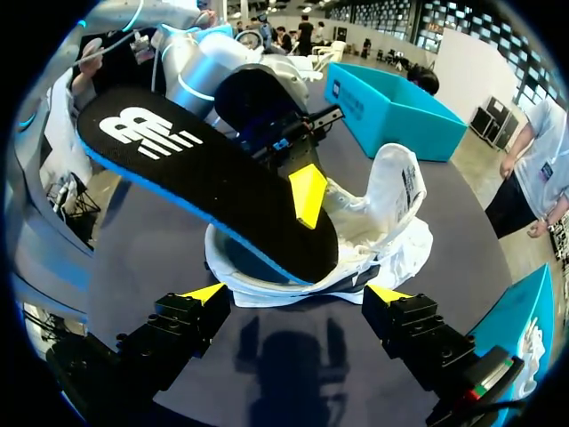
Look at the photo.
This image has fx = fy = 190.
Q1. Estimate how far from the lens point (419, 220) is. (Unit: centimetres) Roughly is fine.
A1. ~23 cm

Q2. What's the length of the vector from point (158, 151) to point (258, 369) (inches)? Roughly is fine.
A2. ~9 in

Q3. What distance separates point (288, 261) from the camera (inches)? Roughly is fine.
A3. ~4 in

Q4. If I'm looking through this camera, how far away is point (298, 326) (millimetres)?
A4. ~202 mm

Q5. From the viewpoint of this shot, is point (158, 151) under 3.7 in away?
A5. yes

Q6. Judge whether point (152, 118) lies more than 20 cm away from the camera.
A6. no

